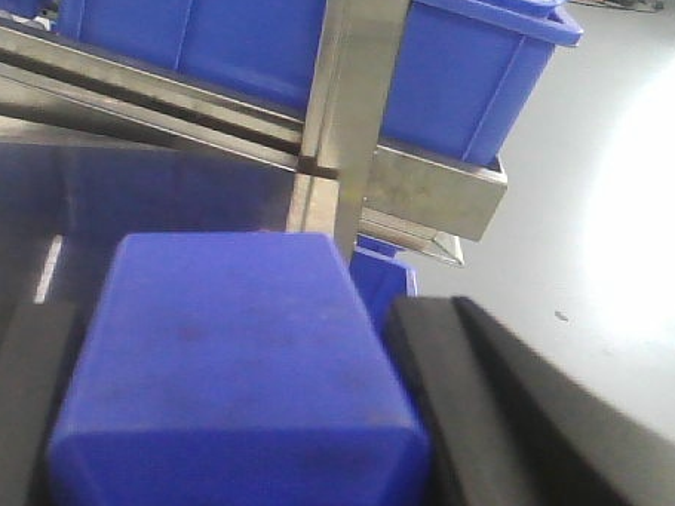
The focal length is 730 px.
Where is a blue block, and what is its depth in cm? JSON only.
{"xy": [236, 399], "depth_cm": 8.2}
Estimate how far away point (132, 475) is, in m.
0.078
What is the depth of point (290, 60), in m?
0.674
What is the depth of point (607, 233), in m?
2.004
